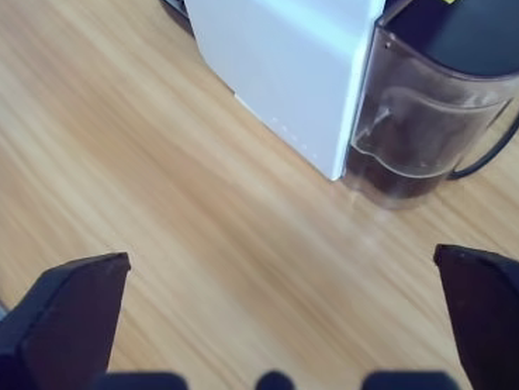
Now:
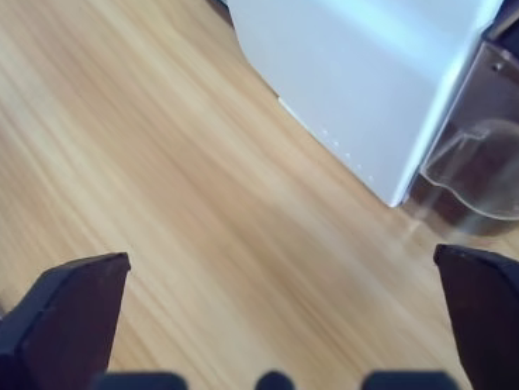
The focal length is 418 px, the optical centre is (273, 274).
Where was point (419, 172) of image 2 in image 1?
[351, 144]
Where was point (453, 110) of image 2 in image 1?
[366, 86]
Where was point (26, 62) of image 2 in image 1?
[4, 68]
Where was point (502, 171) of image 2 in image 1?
[406, 130]
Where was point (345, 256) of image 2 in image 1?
[297, 224]
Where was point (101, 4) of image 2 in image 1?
[73, 17]
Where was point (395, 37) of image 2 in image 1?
[319, 29]
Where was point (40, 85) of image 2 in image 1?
[18, 87]
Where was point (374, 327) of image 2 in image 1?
[325, 280]
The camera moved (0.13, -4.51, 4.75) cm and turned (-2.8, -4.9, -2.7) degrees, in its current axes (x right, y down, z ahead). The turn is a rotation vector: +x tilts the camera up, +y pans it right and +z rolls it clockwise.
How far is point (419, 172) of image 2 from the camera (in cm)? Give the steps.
Match in image 1: (351, 144)
Lens distortion: small
Without the rotation = (351, 144) rotated by (2.8, 4.9, 2.7) degrees = (397, 123)
Disparity in y = 123 − 172 = -49 px
Pixels from centre = 123 − 274 = -151 px
Depth = (focal length × move down − pixels from centre × move ahead) / disparity = (418 × (-4.51) − (-151) × 4.75) / (-49) = (-1885.18 − (-717.25)) / (-49) = -1167.93 / (-49) = 23.8 cm
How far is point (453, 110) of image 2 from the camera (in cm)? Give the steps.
Match in image 1: (366, 86)
Lens distortion: small
Without the rotation = (366, 86) rotated by (2.8, 4.9, 2.7) degrees = (417, 62)
Disparity in y = 62 − 110 = -48 px
Pixels from centre = 62 − 274 = -212 px
Depth = (focal length × move down − pixels from centre × move ahead) / disparity = (418 × (-4.51) − (-212) × 4.75) / (-48) = (-1885.18 − (-1007)) / (-48) = -878.18 / (-48) = 18.3 cm
